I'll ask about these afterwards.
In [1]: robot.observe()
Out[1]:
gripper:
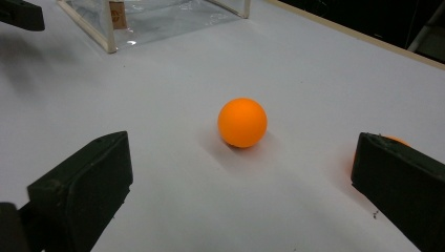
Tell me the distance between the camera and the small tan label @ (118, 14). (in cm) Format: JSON {"estimate_cm": 26.6}
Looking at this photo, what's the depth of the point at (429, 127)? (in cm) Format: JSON {"estimate_cm": 23.4}
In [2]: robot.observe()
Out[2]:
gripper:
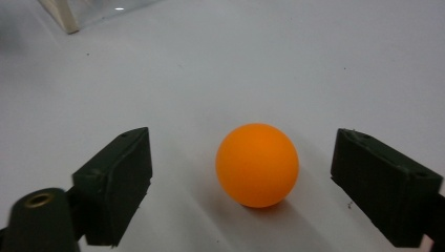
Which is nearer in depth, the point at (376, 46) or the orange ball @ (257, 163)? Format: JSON {"estimate": "orange ball @ (257, 163)"}
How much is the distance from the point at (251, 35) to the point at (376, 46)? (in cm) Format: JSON {"estimate_cm": 11.2}
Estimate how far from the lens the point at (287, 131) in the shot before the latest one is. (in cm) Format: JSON {"estimate_cm": 21.3}
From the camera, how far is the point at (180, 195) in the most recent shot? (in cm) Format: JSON {"estimate_cm": 12.4}
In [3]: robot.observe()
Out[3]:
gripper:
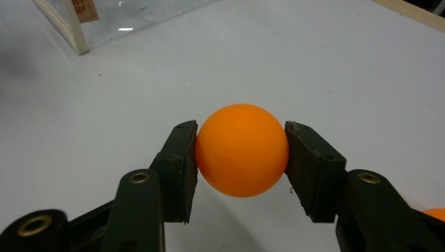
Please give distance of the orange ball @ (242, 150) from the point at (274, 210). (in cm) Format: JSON {"estimate_cm": 9.5}
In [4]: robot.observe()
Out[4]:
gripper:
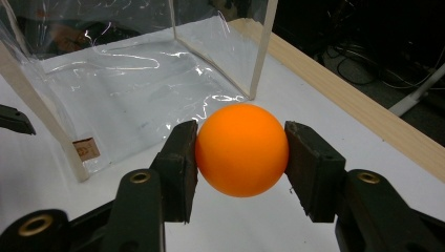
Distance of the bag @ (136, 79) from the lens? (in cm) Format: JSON {"estimate_cm": 35.2}
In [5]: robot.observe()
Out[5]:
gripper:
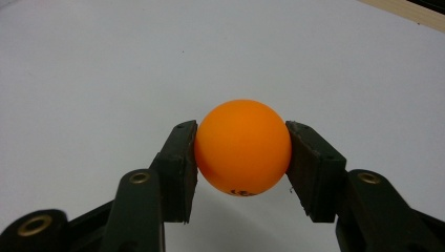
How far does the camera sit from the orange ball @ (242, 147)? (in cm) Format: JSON {"estimate_cm": 7.2}
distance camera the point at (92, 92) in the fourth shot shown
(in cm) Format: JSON {"estimate_cm": 32.6}
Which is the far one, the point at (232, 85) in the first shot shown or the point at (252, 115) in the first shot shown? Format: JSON {"estimate": "point at (232, 85) in the first shot shown"}
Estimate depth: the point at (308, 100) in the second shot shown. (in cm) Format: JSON {"estimate_cm": 16.4}
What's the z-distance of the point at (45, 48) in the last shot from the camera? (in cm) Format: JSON {"estimate_cm": 21.1}
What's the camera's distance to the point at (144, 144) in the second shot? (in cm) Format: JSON {"estimate_cm": 8.5}
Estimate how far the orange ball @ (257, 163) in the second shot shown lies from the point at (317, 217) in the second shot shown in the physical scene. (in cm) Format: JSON {"estimate_cm": 5.2}
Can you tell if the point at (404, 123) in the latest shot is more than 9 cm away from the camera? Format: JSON {"estimate": true}
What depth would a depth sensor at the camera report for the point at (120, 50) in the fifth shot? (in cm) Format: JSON {"estimate_cm": 21.5}
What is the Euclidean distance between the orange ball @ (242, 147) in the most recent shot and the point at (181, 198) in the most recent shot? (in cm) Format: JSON {"estimate_cm": 2.4}
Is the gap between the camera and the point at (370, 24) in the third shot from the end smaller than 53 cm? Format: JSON {"estimate": true}
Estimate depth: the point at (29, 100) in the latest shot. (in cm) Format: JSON {"estimate_cm": 18.3}
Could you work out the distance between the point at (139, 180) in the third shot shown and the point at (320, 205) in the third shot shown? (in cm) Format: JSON {"estimate_cm": 5.6}
